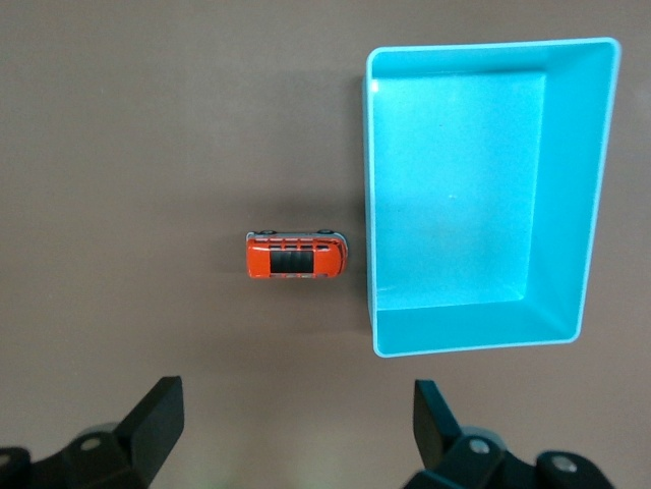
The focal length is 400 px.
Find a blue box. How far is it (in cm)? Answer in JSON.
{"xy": [486, 134], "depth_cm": 48.4}
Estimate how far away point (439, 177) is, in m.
0.495
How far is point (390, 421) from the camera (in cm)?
58.4
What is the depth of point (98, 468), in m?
0.097
